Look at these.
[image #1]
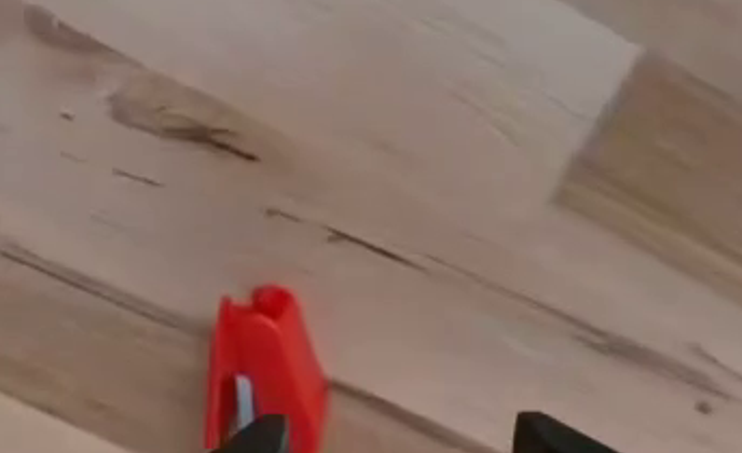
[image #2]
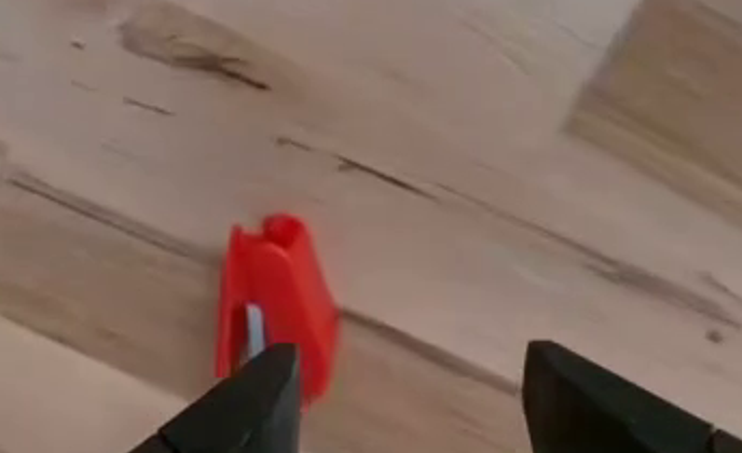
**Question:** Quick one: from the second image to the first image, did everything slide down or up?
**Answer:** down

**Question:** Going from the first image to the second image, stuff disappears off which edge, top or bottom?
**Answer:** top

